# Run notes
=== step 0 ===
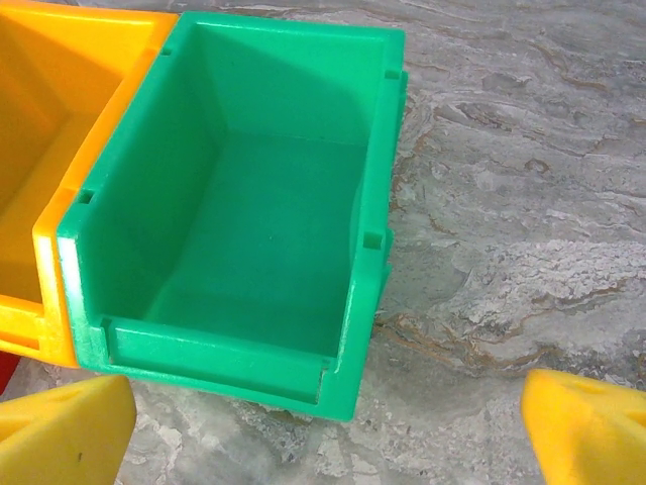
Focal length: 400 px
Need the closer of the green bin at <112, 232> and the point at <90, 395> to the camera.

the point at <90, 395>

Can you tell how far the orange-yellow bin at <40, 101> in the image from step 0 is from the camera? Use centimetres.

around 25.6 cm

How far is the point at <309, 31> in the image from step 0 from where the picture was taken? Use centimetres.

around 20.1 cm

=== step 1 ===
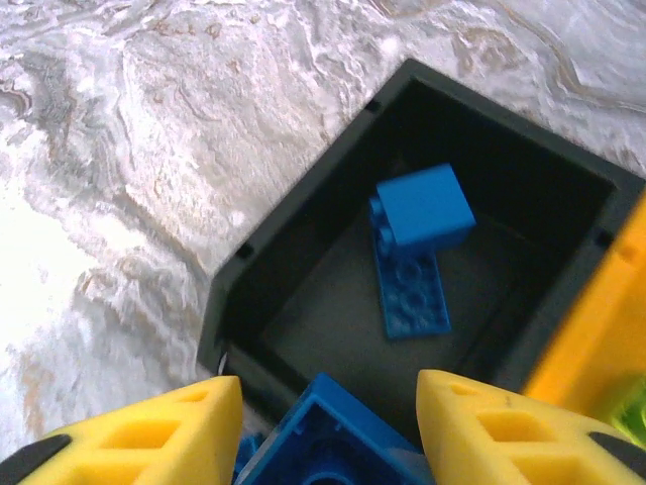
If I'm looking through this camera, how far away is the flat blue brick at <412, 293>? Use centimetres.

around 20.8 cm

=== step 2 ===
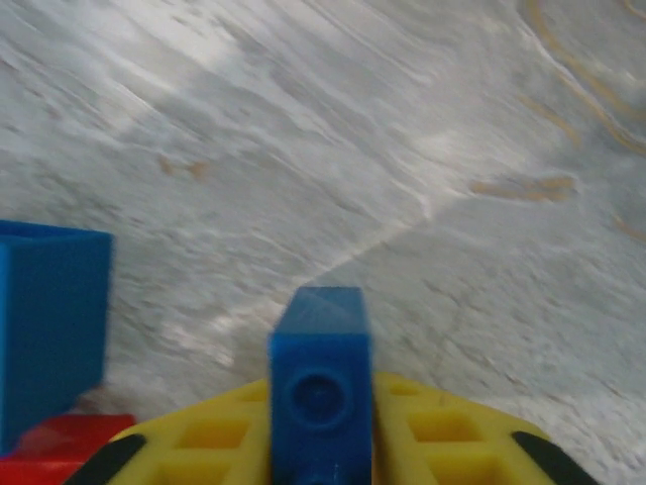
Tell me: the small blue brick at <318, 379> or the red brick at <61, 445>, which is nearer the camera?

the small blue brick

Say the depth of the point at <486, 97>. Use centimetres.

around 9.0 cm

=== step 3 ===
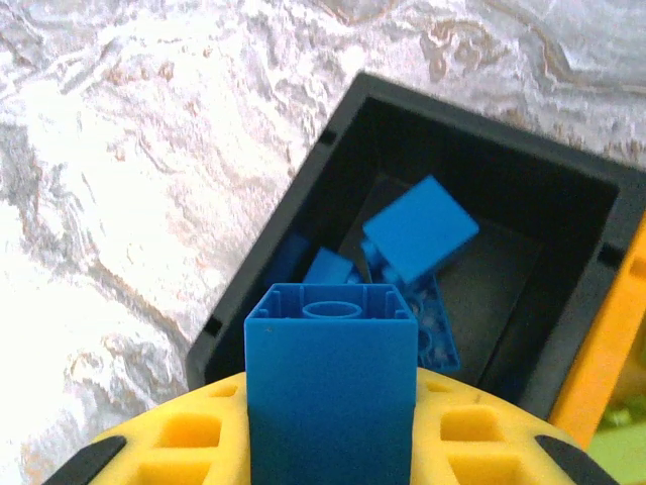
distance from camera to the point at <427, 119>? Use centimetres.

around 16.2 cm

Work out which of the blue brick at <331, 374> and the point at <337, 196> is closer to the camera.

the blue brick at <331, 374>

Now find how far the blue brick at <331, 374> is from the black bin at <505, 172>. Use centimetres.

around 13.2 cm

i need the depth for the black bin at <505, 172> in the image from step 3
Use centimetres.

around 16.7 cm

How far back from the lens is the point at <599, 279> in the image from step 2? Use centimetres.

around 9.2 cm

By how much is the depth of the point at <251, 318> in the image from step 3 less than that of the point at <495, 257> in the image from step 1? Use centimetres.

15.5 cm

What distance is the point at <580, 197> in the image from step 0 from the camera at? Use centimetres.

around 23.9 cm

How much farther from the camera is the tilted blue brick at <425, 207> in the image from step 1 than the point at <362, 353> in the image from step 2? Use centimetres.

12.7 cm

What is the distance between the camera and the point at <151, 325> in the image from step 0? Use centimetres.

around 16.2 cm

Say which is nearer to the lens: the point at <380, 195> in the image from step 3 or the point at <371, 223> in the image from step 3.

the point at <371, 223> in the image from step 3

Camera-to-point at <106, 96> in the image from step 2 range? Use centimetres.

around 9.5 cm

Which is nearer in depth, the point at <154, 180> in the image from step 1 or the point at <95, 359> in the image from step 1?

the point at <95, 359> in the image from step 1

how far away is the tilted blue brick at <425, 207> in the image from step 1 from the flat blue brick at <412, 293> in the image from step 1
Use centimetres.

around 4.8 cm

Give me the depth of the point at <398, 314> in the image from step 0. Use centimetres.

around 20.8 cm

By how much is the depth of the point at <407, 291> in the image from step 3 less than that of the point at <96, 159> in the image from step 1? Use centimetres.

9.9 cm

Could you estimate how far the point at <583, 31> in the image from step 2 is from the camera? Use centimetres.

around 8.8 cm

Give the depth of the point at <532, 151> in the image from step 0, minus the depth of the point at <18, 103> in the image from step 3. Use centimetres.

-6.2 cm

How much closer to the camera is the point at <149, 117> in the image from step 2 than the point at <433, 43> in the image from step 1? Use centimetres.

19.6 cm

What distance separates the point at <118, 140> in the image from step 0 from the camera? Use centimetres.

around 16.6 cm

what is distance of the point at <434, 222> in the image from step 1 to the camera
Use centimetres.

around 18.4 cm

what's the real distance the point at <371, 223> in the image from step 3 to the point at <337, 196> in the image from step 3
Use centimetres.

around 2.5 cm

